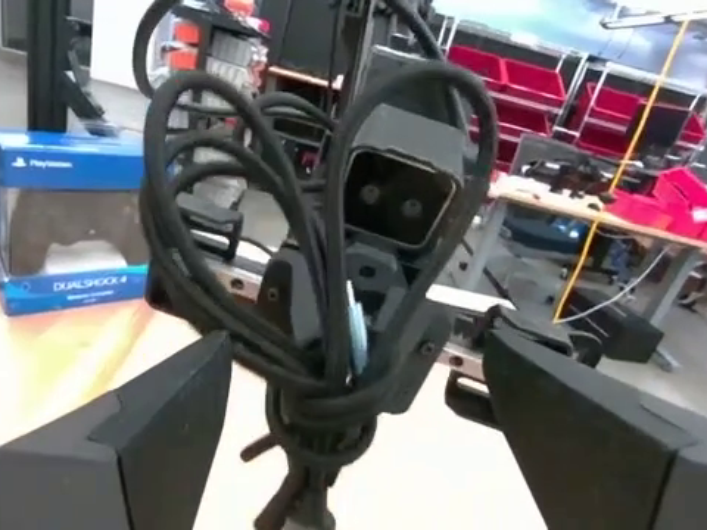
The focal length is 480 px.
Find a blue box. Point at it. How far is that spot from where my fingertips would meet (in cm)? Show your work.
Where the fingertips would meet: at (354, 348), depth ≈ 10.9 cm
Blue box: at (67, 175), depth ≈ 46.4 cm
Forward = object depth - fingertip depth = 46.4 - 10.9 = 35.5 cm
Right of the fingertips ≈ -24.8 cm
Down from the fingertips ≈ -10.8 cm
Total distance = √(forward² + right² + down²) = √(35.5² + (-24.8)² + (-10.8)²) = 44.6 cm
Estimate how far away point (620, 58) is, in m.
4.44
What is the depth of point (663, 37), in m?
4.38
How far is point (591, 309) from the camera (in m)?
2.79
